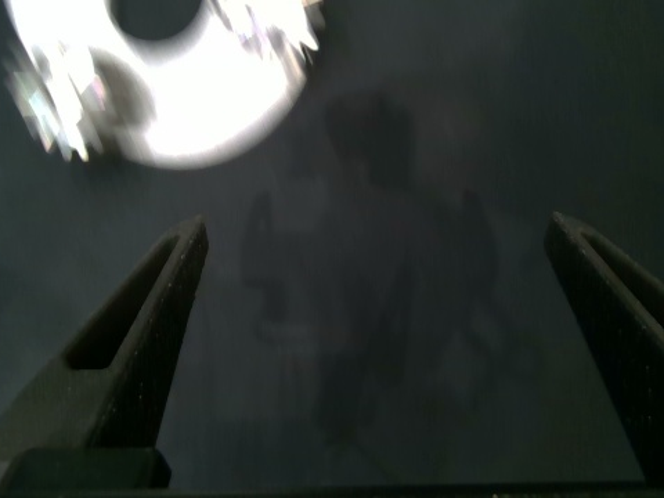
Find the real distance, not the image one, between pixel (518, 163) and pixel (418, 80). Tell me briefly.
About 6.1 cm apart.
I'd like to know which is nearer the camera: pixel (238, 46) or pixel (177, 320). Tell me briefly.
The closer one is pixel (177, 320).
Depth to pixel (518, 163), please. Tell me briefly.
Close to 20.9 cm.
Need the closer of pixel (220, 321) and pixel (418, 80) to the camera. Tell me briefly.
Should be pixel (418, 80).
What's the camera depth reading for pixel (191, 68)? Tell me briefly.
Estimated at 20.5 cm.
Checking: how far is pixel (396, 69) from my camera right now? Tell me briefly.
Roughly 20.2 cm from the viewpoint.
